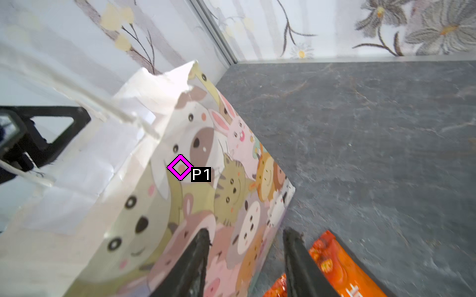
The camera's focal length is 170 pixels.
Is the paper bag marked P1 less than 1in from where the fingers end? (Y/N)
N
